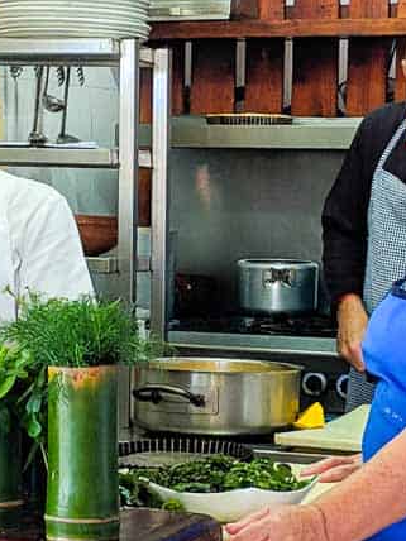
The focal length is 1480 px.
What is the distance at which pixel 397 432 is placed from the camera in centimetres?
221

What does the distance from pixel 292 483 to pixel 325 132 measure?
2.81 metres

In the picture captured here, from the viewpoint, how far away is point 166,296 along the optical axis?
14.4 ft

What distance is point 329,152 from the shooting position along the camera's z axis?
5352 mm

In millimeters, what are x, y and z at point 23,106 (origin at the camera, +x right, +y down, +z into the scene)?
(-627, -571, 5211)

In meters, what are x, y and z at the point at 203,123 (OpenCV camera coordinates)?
(0.00, -0.50, 5.06)

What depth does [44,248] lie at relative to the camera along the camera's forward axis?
10.5 ft

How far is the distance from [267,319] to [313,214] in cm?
68

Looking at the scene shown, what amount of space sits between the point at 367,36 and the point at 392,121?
102cm

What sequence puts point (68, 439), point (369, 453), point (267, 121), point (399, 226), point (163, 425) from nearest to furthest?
point (68, 439)
point (369, 453)
point (163, 425)
point (399, 226)
point (267, 121)

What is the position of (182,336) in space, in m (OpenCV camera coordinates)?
(-0.07, 0.21, 4.77)

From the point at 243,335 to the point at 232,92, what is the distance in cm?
116

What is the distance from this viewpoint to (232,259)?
5.50 m

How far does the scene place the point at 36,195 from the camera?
10.5 ft

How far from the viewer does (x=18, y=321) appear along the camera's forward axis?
1804 mm

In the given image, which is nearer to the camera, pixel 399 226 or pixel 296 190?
pixel 399 226

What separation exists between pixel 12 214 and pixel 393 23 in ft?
7.44

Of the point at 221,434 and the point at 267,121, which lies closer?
the point at 221,434

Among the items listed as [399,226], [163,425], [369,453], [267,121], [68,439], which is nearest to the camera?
[68,439]

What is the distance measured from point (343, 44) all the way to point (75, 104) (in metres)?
0.98

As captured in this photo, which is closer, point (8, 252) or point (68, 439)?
point (68, 439)

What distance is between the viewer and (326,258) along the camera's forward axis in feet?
14.1

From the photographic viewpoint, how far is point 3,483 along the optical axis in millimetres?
1742
